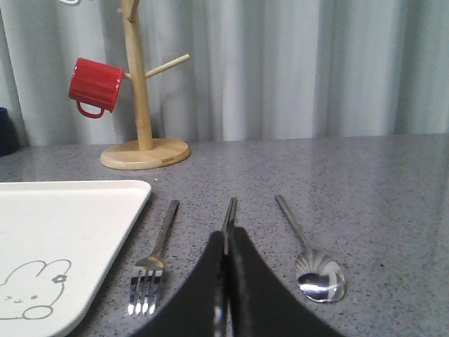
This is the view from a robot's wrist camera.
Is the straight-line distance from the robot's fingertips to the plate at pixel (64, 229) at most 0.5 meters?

yes

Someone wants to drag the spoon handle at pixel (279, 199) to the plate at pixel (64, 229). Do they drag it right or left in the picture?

left

